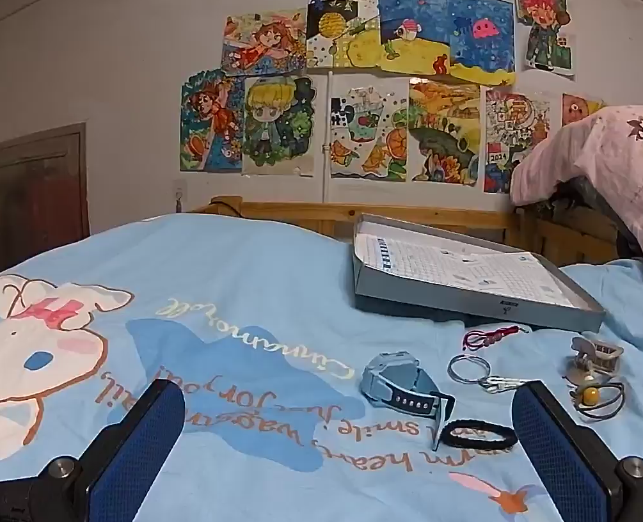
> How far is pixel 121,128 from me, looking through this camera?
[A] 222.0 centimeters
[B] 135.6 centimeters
B
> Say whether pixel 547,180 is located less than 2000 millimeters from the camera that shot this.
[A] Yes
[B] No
A
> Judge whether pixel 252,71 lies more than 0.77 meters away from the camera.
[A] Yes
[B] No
A
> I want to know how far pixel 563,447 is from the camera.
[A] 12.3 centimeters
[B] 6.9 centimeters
B
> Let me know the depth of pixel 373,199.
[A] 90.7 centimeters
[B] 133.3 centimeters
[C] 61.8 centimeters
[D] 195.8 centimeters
B
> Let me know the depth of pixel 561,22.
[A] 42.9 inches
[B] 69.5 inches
A
